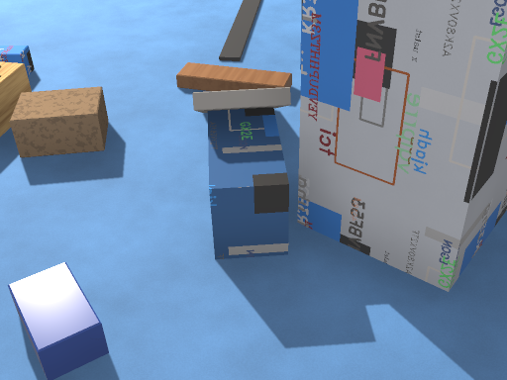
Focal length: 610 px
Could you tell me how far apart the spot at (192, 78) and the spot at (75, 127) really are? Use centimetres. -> About 13cm
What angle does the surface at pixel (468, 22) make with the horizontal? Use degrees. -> About 90 degrees
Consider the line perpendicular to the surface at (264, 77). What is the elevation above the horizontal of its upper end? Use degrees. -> About 90 degrees
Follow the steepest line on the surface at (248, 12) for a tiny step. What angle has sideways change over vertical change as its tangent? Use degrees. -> About 90 degrees
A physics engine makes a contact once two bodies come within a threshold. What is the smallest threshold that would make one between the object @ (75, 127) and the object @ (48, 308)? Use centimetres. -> About 14cm
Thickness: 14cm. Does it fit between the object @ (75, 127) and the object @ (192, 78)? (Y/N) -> N
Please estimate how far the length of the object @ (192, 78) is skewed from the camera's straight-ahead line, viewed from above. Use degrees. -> About 73 degrees
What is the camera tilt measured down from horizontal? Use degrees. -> About 36 degrees
